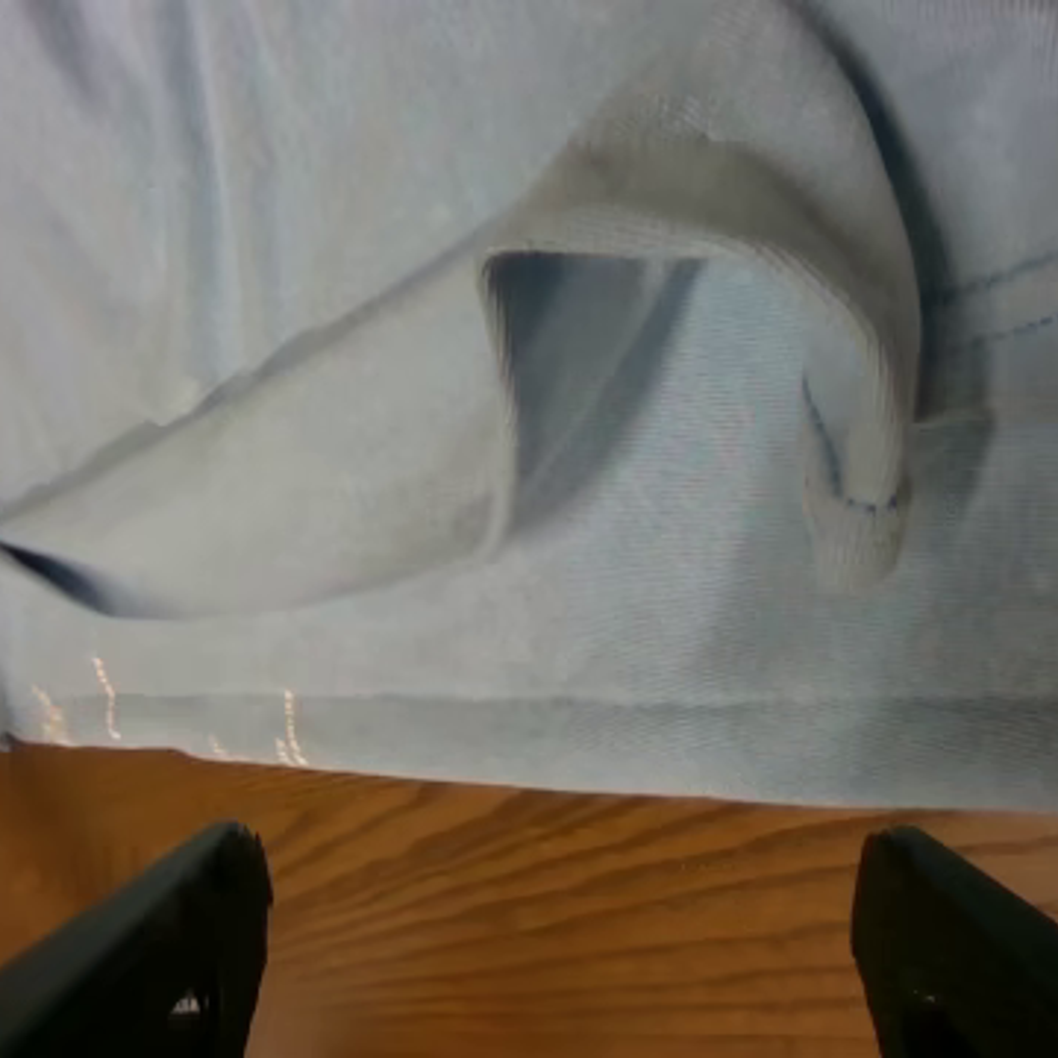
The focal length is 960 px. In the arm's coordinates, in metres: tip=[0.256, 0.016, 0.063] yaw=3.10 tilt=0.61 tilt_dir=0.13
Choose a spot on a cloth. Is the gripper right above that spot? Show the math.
Cloth: at (407, 307)
Spot straight below the gripper: (825, 562)
Gap right in the image ≈ -0.088 m
Gap up in the image ≈ 0.022 m
Image right, in the arm's axes = (cos(yaw), sin(yaw)) = (cos(3.10), sin(3.10)) = (-0.999, 0.042)
Image up, in the arm's axes = (-sin(yaw), cos(yaw)) = (-0.042, -0.999)
Move = gap right × image right + gap up × image up = -0.088 × (-0.999, 0.042) + 0.022 × (-0.042, -0.999) = (0.087, -0.026) m
Goal = tip + move = (0.256, 0.016) + (0.087, -0.026) = (0.343, -0.010) m
Length of the move = √(0.087² + (-0.026)²) = 0.091 m
Lined up (within 0.02 m)? 0.091 ≥ 0.02, so no
